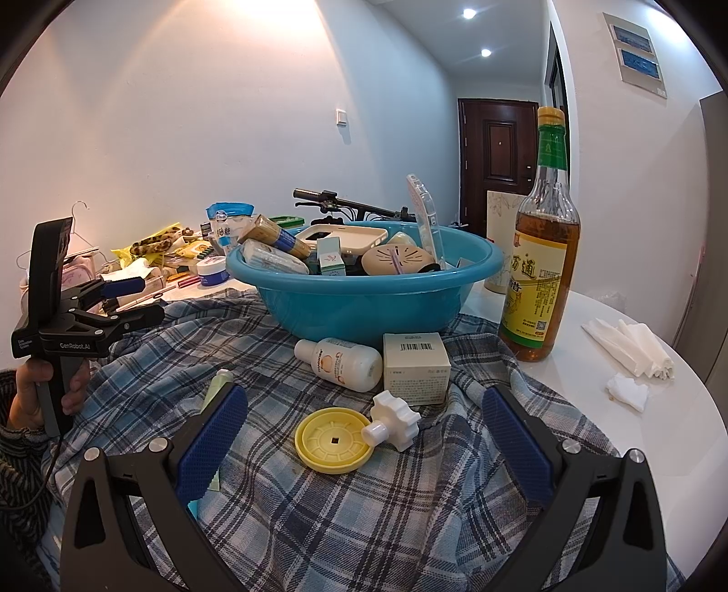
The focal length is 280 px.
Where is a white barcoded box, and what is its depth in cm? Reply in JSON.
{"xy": [415, 360], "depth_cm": 21.0}
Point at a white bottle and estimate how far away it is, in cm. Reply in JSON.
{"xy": [350, 364], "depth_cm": 22.1}
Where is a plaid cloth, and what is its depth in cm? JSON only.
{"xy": [436, 514], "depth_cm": 10.3}
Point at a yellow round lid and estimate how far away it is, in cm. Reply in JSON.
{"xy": [330, 445], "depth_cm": 18.3}
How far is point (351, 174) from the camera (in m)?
1.497
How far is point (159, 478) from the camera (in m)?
0.048
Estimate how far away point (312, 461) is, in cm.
16.5
